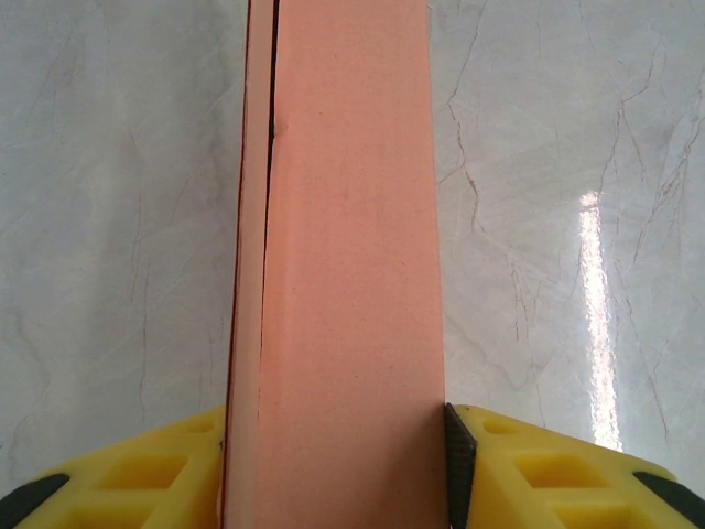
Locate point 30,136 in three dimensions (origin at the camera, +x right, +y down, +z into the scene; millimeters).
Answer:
(-167, -69, 227)

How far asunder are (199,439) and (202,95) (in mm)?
204

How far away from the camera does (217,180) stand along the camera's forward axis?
215 millimetres

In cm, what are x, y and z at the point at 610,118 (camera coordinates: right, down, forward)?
(13.2, -7.4, 21.4)

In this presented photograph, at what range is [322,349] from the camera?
0.083m

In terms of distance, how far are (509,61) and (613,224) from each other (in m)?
0.099

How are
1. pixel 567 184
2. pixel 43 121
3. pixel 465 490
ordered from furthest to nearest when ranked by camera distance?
pixel 43 121 → pixel 567 184 → pixel 465 490

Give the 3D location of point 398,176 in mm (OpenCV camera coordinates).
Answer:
(11, -19, 95)

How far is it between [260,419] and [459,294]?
13.7 centimetres

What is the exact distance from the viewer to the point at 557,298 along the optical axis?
193 millimetres

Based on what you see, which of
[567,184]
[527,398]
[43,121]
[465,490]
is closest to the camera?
[465,490]

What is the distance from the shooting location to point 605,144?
0.211 metres

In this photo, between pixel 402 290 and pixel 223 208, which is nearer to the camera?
pixel 402 290

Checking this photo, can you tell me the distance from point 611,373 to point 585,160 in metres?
0.101

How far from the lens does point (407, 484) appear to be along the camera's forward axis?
0.261 feet

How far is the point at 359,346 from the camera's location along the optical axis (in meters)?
0.084

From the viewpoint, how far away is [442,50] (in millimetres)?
228

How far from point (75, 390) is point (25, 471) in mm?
37

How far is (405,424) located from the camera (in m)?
0.082

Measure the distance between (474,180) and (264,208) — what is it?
0.148m

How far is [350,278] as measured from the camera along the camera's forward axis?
0.087 m

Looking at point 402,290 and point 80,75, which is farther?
point 80,75

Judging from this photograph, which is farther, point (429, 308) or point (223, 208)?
point (223, 208)
